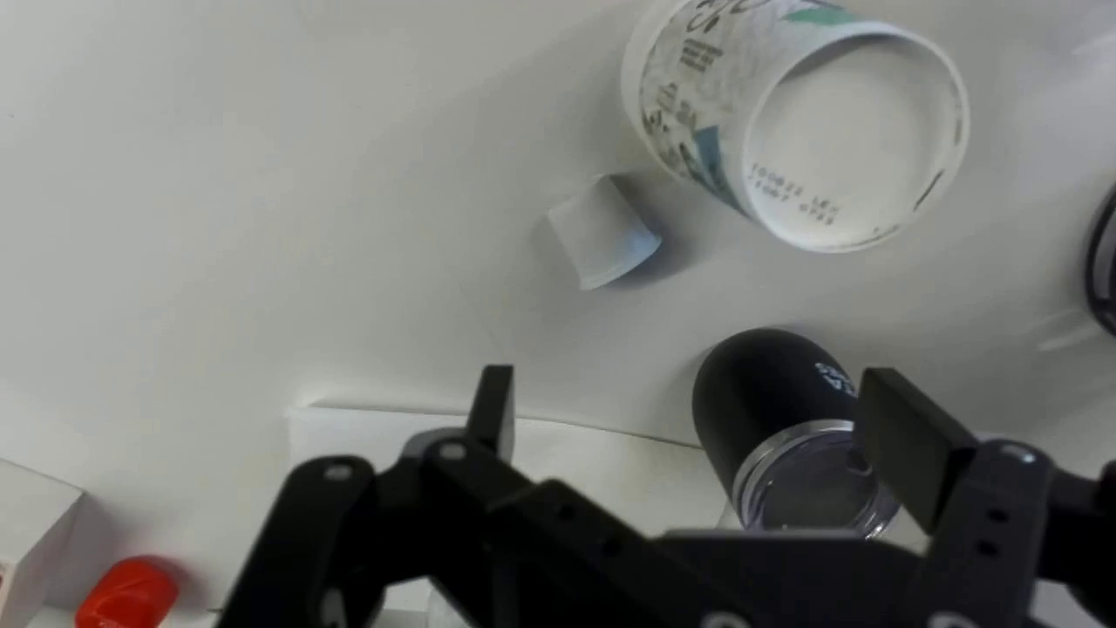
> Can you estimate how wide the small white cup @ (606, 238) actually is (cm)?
4.1 centimetres
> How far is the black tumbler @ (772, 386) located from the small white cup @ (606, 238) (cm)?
11.6 centimetres
